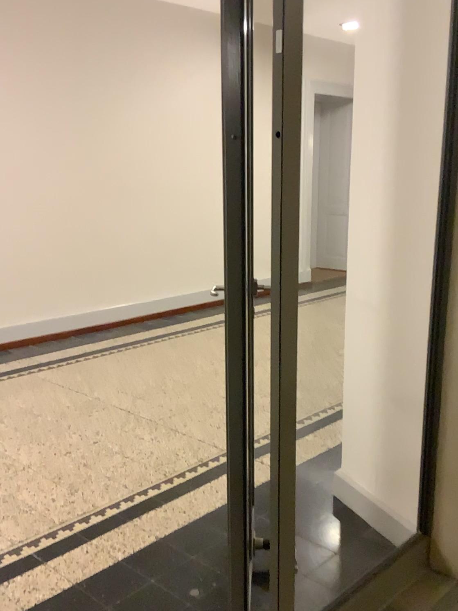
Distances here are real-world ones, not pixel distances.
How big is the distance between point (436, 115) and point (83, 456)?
239 centimetres

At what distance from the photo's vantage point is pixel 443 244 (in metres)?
2.24

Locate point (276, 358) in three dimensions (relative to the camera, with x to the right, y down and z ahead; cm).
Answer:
(13, 14, 174)

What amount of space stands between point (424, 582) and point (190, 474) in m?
1.26

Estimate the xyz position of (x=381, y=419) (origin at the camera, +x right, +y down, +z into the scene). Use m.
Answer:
(0.62, 0.46, 2.62)

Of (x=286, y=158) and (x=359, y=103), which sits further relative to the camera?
(x=359, y=103)

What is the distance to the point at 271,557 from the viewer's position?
185cm

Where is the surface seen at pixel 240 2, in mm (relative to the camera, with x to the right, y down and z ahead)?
(27, -720, 1568)

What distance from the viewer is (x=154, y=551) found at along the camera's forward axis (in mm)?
2560

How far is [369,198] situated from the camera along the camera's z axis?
104 inches

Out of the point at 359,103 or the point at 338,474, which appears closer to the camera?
the point at 359,103

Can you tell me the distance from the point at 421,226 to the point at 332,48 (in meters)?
1.92

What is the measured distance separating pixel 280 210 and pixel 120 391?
287 cm

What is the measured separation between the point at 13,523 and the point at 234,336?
5.39 ft

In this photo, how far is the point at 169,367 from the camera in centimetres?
488

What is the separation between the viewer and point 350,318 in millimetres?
2703

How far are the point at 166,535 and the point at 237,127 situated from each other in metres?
1.76

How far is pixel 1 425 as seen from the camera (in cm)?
386

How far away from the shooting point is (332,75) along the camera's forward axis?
3.84 metres

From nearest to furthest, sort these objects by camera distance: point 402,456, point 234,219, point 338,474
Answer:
point 234,219 < point 402,456 < point 338,474

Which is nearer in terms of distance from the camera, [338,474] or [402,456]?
[402,456]

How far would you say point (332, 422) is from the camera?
1855 mm

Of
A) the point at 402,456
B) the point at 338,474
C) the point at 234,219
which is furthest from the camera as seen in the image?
the point at 338,474
